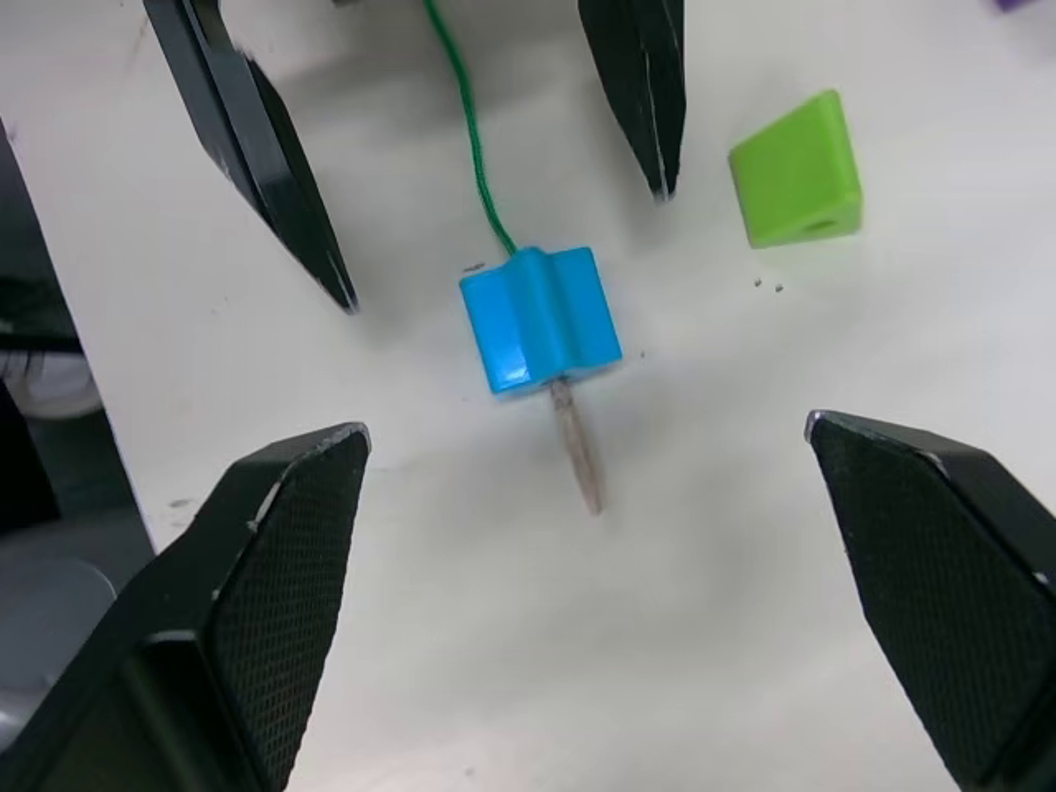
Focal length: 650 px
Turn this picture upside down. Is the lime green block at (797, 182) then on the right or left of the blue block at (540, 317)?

left

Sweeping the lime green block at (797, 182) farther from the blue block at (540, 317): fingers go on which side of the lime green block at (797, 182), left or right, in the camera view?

left

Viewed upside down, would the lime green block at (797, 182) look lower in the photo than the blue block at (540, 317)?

yes

